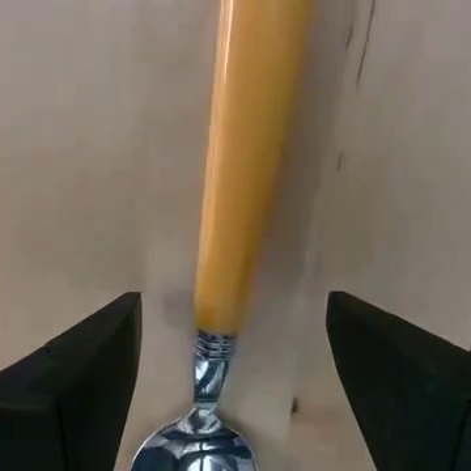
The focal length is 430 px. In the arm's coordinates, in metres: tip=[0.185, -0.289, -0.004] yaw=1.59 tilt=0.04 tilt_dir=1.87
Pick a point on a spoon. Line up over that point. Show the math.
Spoon: pixel (237, 224)
Where the gripper would land: (237, 298)
Error right in the picture: about -0.001 m
Error up in the picture: about 0.022 m
Picture right, in the arm's axes = (cos(yaw), sin(yaw)) = (cos(1.59), sin(1.59)) = (-0.019, 1.000)
Picture up, in the arm's axes = (-sin(yaw), cos(yaw)) = (-1.000, -0.019)
Move = error right * picture right + error up * picture up = -0.001 * (-0.019, 1.000) + 0.022 * (-1.000, -0.019) = (-0.022, -0.001) m
New position = tip + move = (0.185, -0.289) + (-0.022, -0.001) = (0.163, -0.290) m
Distance to move = sqrt((-0.022)^2 + (-0.001)^2) = 0.022 m
Lined up to begin with (within 0.02 m)? 0.022 >= 0.02, so no
